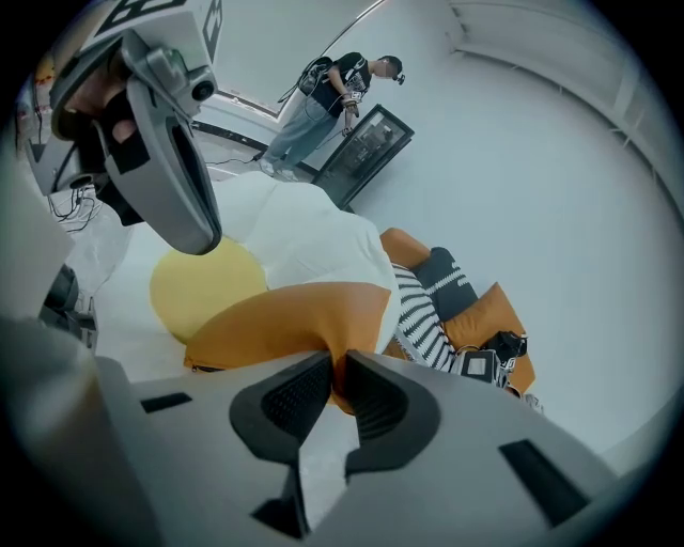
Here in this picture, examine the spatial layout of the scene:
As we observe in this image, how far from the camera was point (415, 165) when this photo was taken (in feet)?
4.447

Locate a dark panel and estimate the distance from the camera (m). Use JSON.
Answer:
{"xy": [363, 144], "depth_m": 1.072}

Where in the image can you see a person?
(327, 92)

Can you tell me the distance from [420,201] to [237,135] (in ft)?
6.806

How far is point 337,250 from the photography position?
44.3 centimetres

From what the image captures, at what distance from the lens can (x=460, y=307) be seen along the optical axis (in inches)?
37.56

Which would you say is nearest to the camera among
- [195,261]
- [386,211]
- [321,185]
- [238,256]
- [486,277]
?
[195,261]

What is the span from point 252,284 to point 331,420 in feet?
1.409

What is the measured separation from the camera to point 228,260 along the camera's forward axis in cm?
46.5

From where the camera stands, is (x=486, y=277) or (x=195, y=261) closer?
(x=195, y=261)

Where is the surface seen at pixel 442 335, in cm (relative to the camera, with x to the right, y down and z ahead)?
(58.0, 36.7, 79.1)

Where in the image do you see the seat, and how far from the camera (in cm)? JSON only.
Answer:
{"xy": [311, 240], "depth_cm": 47.6}

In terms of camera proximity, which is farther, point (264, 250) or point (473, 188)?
point (473, 188)

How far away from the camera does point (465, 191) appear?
3.404 feet

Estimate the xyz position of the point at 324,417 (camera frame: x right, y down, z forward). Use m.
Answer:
(-0.026, 0.243, 0.215)

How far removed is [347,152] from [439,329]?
56.63 inches

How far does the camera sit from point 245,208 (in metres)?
0.508

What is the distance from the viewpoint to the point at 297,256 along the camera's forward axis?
1.563 ft

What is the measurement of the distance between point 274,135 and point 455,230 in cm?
212.3

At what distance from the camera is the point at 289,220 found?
52.4 centimetres
